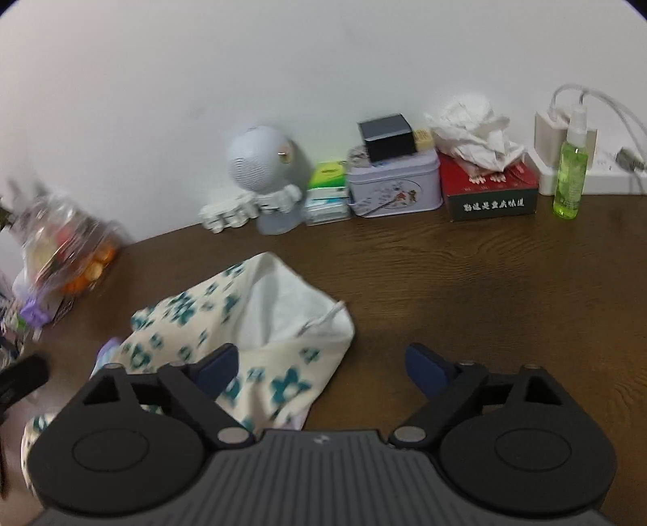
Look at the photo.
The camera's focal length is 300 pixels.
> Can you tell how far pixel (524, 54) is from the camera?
21.3 centimetres.
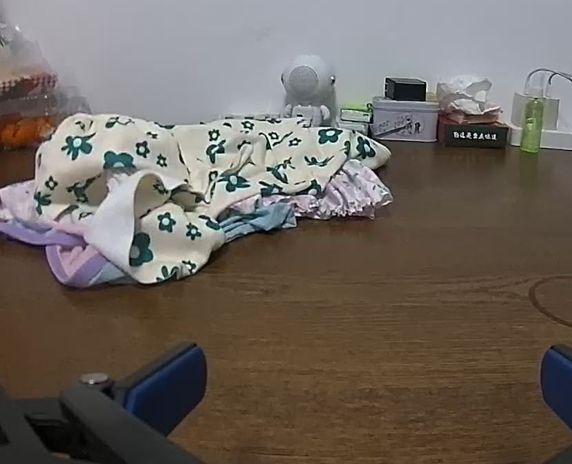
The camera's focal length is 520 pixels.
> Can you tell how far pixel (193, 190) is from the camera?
43.2 centimetres.
